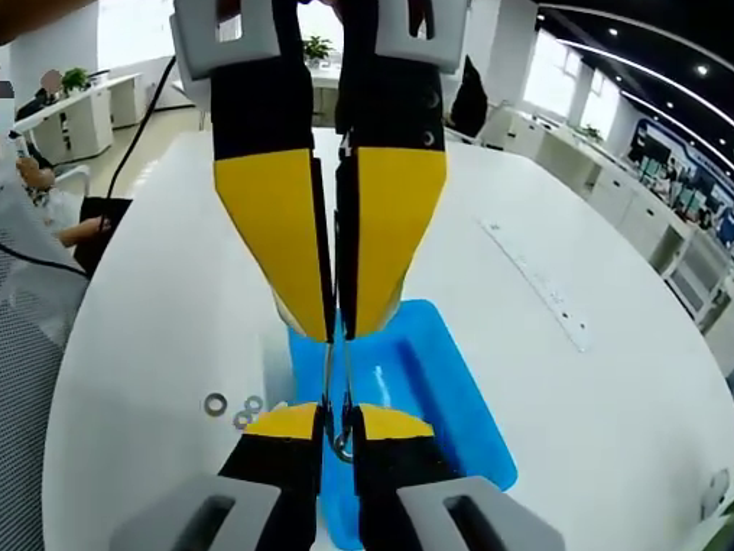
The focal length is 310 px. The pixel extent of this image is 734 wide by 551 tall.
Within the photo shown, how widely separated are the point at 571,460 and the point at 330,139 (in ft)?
2.47

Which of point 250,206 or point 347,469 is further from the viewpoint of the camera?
point 347,469

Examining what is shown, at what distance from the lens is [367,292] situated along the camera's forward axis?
7.4cm

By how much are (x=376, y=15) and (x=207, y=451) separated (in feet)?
0.83

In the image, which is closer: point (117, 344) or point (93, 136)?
point (117, 344)

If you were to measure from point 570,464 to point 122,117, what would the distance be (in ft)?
15.20

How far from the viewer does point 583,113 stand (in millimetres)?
3855

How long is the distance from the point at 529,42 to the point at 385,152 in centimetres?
499.5

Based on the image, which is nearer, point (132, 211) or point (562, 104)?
point (132, 211)

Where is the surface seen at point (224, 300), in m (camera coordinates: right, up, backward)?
(-0.140, -0.025, -0.279)

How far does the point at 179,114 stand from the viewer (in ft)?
10.50

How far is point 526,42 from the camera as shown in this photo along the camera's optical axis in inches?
116.80

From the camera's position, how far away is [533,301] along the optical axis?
36.7cm

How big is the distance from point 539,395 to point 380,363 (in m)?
0.17

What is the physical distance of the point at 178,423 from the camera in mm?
180

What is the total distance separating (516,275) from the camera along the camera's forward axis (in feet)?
1.31

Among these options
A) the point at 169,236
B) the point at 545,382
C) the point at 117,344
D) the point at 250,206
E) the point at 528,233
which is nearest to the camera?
the point at 250,206

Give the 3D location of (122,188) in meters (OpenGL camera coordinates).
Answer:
(-1.823, 0.649, -1.684)

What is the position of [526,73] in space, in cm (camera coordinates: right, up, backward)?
(241.2, 290.1, -329.7)

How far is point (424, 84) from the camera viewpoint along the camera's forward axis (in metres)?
0.06

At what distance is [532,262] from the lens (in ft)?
1.43

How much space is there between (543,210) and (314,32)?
3651mm

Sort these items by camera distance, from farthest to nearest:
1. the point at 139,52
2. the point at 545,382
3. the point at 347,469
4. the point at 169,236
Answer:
the point at 139,52 > the point at 169,236 > the point at 545,382 > the point at 347,469
